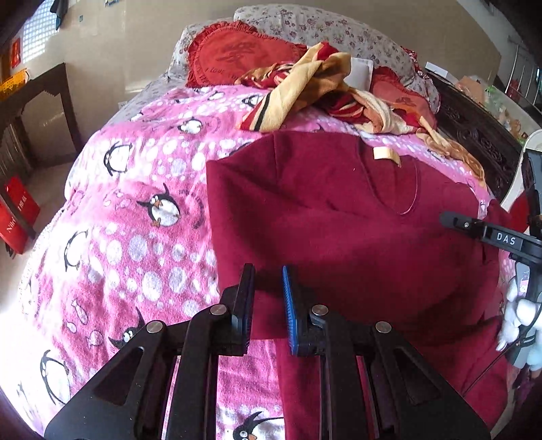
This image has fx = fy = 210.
the surface at 268,194 to the surface at 158,263 depth separation (cm) = 3
the surface at 278,51 camera range (cm) = 51
farther from camera (the surface at 301,309 vs the red cushion located at 234,58) = red cushion located at 234,58
camera-to-maroon sweater located at 339,217 distance (cm) = 19
point-to-point distance the red cushion located at 234,58–the maroon sweater located at 339,217 (cm) = 63
distance from the surface at 301,309 to the surface at 376,313 (cm) = 10
greater camera distance (the surface at 160,253, the surface at 376,313) = surface at 160,253
